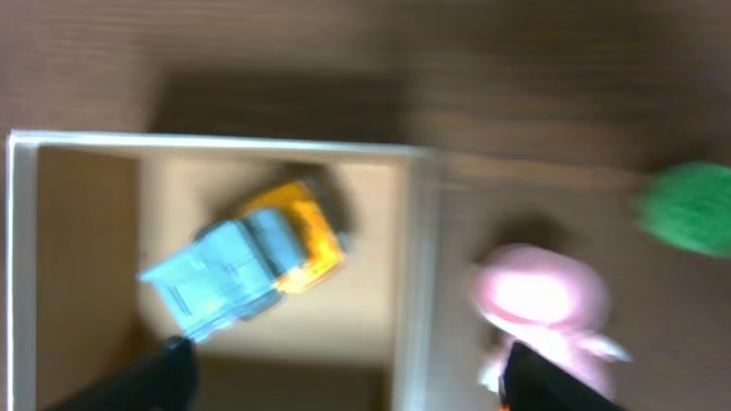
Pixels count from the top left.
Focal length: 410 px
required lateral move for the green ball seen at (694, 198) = right
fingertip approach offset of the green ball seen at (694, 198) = 14.9 cm
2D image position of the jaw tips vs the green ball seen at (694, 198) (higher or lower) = lower
